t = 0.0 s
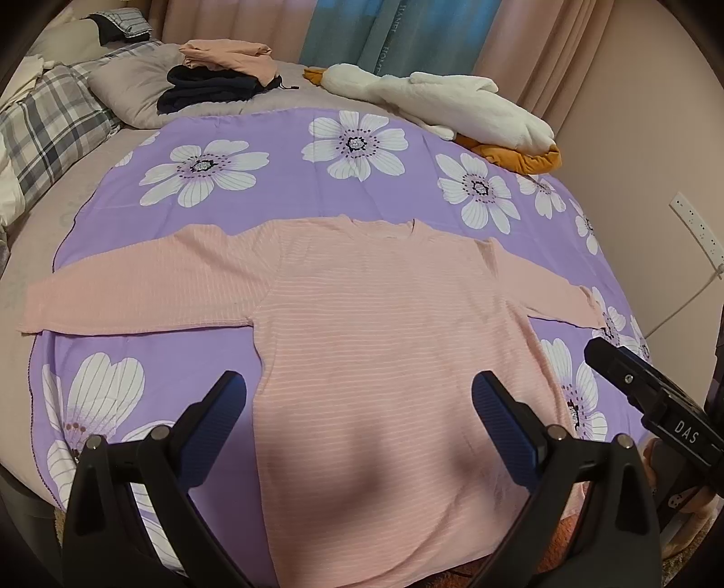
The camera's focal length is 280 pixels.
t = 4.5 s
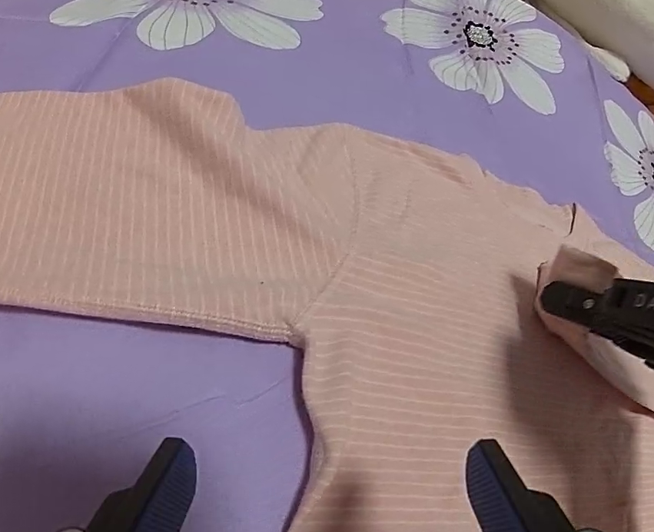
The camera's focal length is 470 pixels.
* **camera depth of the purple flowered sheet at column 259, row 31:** 34.9 centimetres
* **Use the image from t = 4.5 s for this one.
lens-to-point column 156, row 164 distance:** 21.6 centimetres
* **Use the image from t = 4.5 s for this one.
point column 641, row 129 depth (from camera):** 52.5 centimetres
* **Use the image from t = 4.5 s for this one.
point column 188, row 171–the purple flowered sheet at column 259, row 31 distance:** 19.4 centimetres
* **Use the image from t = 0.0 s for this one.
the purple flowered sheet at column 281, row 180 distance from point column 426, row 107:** 49.8 centimetres
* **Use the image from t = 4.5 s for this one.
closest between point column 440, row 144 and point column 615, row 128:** point column 440, row 144
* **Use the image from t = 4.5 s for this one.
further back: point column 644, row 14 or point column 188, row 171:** point column 644, row 14
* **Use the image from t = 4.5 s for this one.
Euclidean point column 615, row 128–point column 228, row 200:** 51.5 centimetres
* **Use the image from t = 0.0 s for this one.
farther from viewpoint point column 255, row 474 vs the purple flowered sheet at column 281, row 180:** the purple flowered sheet at column 281, row 180
